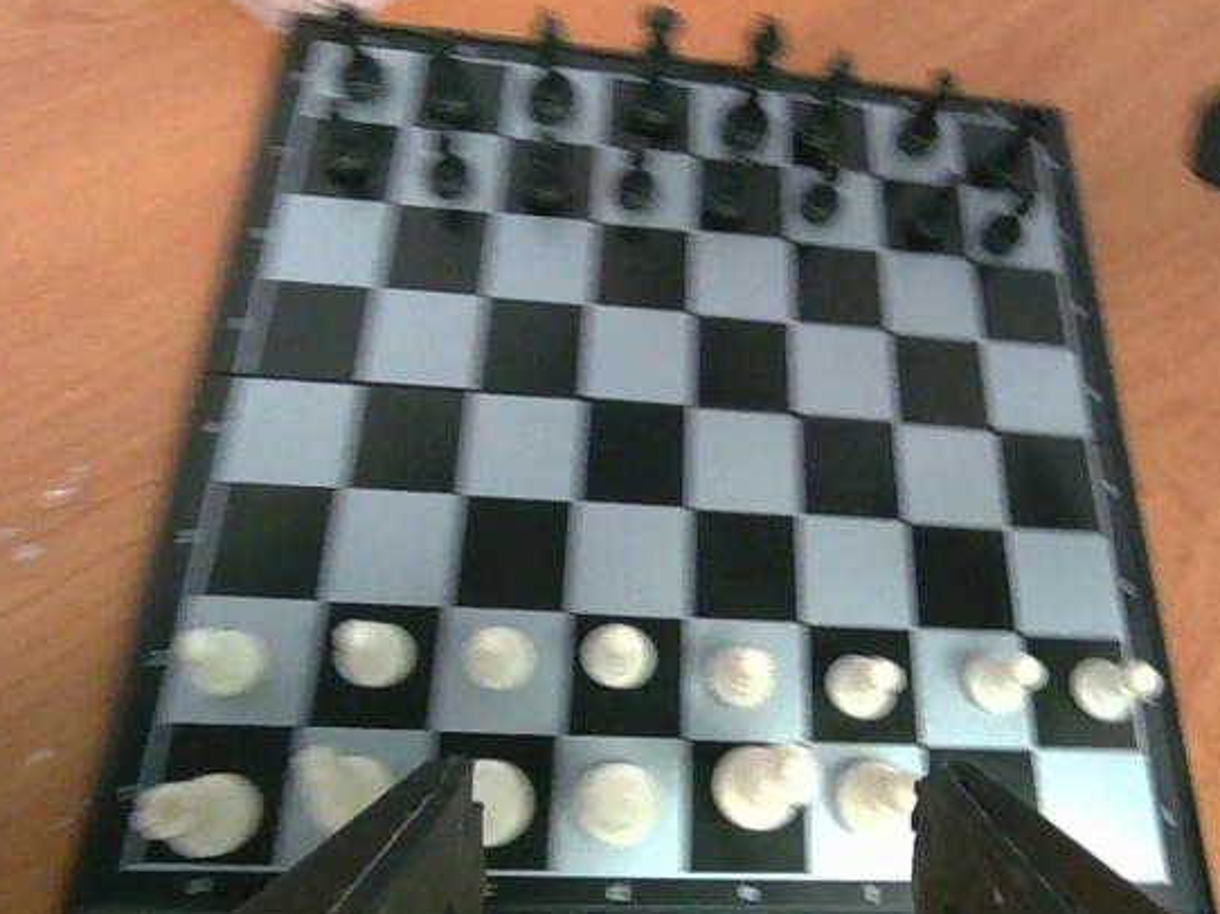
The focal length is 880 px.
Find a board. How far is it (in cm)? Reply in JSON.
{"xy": [802, 440], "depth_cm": 26.1}
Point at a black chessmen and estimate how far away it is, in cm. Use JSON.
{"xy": [552, 95], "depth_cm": 29.0}
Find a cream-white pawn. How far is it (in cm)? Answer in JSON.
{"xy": [208, 816], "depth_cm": 19.3}
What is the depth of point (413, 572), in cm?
23.1
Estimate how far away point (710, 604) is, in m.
0.238
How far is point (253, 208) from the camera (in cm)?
26.7
